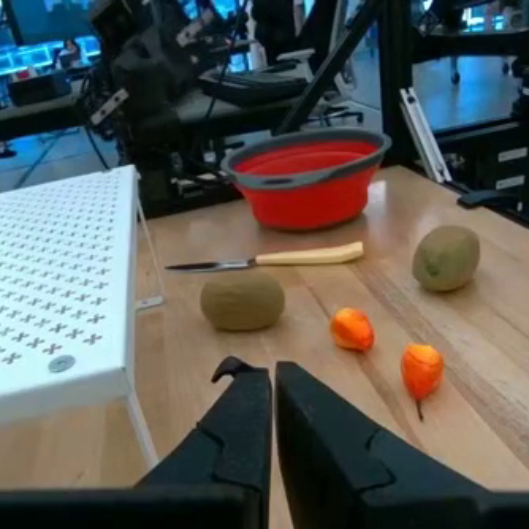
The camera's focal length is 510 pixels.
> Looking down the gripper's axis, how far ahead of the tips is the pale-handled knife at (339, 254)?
Approximately 400 mm
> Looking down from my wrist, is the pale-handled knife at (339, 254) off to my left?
Nope
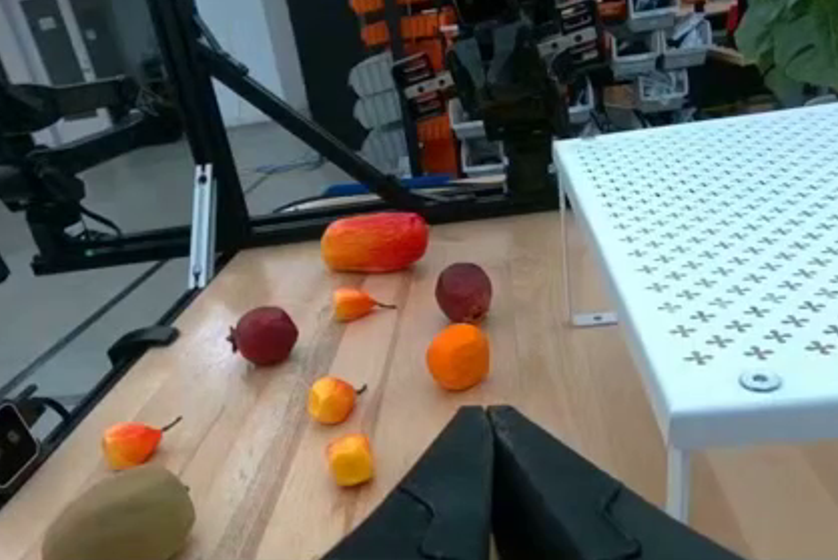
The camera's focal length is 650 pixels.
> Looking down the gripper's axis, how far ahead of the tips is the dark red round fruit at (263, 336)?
Approximately 368 mm
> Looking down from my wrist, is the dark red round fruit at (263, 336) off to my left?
Yep
